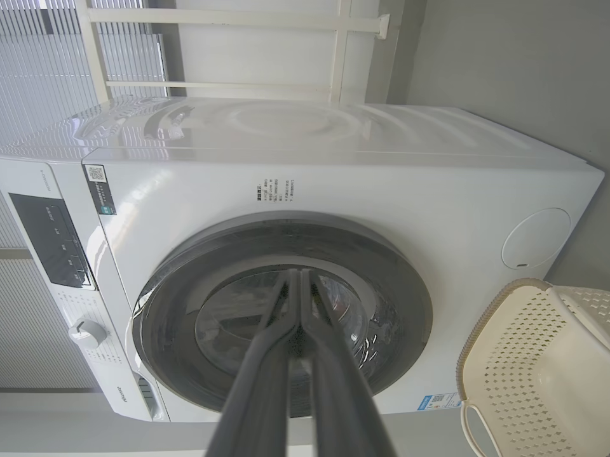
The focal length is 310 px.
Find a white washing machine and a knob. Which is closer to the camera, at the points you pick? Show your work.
White washing machine: pixel (180, 195), depth: about 39.2 cm
Knob: pixel (86, 332), depth: about 50.7 cm
Depths: 39.2 < 50.7
Closer to the camera: white washing machine
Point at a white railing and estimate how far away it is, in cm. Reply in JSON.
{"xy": [340, 23], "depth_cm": 106.7}
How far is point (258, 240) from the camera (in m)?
0.392
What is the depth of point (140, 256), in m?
0.437
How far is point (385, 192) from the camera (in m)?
0.406
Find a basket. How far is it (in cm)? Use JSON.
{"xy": [549, 389], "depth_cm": 53.1}
